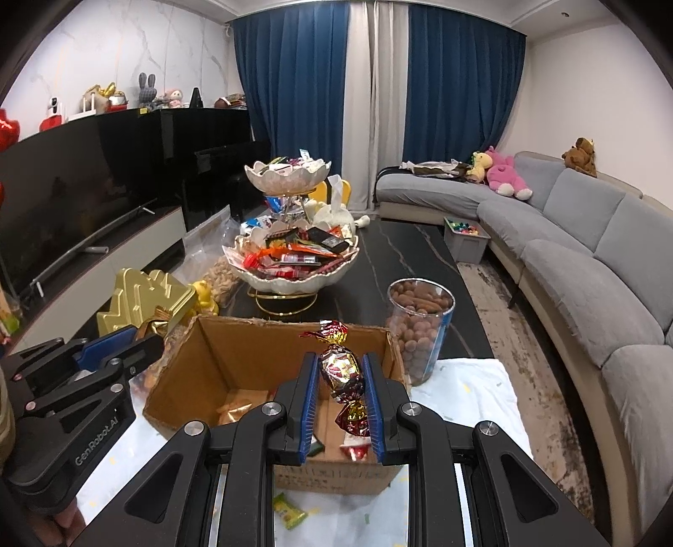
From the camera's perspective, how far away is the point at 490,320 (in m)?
1.099

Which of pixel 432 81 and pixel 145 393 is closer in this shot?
pixel 145 393

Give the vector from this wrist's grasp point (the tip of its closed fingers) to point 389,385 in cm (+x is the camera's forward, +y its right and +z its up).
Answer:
(-3.5, 1.8, 0.0)

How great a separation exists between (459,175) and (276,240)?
1876 millimetres

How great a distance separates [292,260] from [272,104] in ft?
7.984

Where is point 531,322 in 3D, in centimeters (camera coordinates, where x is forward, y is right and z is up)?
(107.1, 99.2, -16.7)

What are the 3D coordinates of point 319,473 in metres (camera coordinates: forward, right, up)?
(0.170, -0.017, -0.148)

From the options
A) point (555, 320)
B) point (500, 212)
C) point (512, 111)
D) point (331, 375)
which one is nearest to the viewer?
point (331, 375)

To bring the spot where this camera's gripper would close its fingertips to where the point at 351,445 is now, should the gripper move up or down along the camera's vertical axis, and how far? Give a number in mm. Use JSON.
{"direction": "down", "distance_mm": 155}

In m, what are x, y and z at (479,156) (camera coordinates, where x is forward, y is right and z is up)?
(1.941, 1.297, 1.242)

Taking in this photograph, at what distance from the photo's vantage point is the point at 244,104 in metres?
2.056

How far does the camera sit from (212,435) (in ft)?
0.219

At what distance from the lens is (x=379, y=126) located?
2097 millimetres

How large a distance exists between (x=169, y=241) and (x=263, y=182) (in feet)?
4.193

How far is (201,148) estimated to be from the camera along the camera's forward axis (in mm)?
1664

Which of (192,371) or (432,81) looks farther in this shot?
(432,81)

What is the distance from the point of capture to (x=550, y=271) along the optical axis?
2.525ft

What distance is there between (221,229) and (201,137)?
1710 mm

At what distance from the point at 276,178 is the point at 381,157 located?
2.167m

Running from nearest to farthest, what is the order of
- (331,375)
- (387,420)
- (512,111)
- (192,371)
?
(387,420)
(331,375)
(192,371)
(512,111)

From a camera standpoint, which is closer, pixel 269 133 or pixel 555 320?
pixel 555 320

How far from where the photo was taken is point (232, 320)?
278 mm

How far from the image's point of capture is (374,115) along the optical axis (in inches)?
79.11

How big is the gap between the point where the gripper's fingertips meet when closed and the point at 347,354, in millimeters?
18

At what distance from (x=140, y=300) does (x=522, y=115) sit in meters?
3.188

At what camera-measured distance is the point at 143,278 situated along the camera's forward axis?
323 millimetres

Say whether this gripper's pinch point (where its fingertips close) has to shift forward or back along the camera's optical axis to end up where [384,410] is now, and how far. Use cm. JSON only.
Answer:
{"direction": "back", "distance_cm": 5.2}
